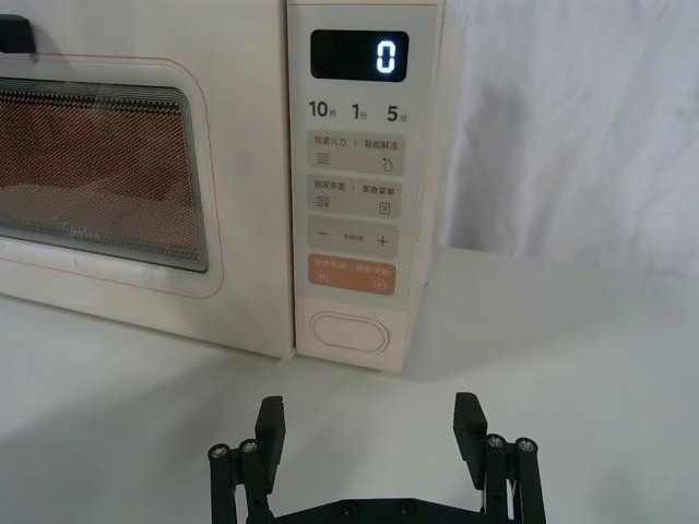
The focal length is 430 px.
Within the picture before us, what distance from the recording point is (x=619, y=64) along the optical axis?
1.618 feet

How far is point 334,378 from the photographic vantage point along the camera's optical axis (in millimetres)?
322

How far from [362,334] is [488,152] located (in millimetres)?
380

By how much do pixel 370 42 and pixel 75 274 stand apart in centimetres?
30.1

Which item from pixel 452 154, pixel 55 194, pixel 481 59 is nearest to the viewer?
pixel 55 194

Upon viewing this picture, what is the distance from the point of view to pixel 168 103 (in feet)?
0.883

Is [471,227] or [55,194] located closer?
[55,194]

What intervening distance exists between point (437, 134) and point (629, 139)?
1.249ft

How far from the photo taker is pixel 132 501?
0.231 m

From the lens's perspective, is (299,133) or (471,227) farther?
(471,227)

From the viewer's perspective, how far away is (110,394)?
0.980 ft

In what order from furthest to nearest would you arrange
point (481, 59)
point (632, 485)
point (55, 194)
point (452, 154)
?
point (452, 154) → point (481, 59) → point (55, 194) → point (632, 485)

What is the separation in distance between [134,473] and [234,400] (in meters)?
0.073

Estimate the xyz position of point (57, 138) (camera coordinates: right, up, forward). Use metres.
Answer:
(-0.207, 0.090, 0.303)

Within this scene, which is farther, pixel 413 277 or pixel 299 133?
pixel 413 277

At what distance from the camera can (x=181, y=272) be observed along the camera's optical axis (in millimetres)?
324

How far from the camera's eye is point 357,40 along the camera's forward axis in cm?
22.3

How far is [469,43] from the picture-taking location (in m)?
0.529

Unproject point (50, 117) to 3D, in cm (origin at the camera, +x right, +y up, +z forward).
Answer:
(-20.7, 10.3, 29.6)

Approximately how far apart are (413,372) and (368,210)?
141 mm

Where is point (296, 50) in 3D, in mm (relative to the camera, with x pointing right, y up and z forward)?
(-28, 116, 233)

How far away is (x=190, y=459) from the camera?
0.255 metres

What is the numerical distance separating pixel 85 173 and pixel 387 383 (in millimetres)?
269
